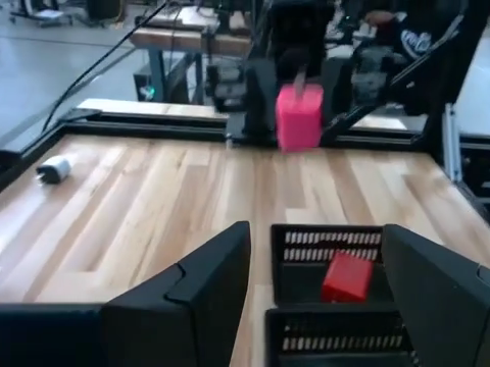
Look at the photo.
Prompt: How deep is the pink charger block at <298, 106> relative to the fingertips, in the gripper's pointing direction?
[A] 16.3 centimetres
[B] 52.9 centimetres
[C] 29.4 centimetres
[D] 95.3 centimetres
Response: A

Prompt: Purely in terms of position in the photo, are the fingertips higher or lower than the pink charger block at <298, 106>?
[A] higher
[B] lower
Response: B

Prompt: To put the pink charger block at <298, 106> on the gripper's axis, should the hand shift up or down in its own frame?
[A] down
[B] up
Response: B

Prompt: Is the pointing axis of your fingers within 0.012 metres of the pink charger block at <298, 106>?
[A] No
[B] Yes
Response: A

